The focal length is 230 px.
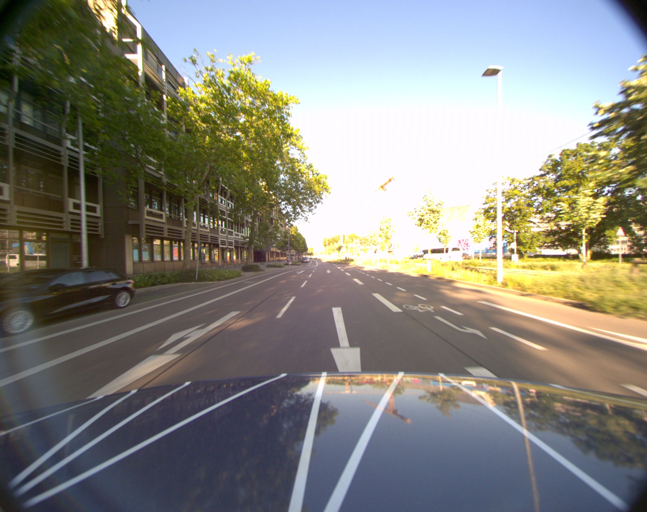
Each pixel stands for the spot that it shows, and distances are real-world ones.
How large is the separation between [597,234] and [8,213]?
55.3 meters

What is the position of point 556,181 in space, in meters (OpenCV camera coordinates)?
(37.09, -12.21, 36.34)

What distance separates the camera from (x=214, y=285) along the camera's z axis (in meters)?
15.0

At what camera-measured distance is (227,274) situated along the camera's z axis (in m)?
17.7

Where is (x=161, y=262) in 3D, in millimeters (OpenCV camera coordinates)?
(-14408, 383, 20098)

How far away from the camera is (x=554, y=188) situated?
31.2 metres

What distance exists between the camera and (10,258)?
641 inches

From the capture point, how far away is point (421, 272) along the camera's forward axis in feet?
51.4

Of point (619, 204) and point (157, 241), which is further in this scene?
point (619, 204)

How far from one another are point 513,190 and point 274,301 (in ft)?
142

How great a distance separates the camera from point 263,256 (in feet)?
200

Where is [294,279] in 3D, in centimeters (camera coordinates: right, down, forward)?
(-227, 156, 1707)

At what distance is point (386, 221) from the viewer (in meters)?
25.9

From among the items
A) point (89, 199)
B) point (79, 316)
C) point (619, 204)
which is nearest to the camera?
point (79, 316)

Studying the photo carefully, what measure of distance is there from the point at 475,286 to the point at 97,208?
2368 cm

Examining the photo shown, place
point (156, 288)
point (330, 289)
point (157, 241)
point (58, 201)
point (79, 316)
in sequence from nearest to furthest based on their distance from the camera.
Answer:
point (79, 316), point (330, 289), point (156, 288), point (58, 201), point (157, 241)

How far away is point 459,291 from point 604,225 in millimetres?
35829

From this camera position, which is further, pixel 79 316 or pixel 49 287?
pixel 79 316

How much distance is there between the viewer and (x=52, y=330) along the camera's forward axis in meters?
5.94

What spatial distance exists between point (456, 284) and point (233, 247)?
30.3m

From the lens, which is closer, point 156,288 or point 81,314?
point 81,314

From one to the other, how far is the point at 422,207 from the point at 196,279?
53.9 feet

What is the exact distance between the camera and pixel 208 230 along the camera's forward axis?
26367 millimetres
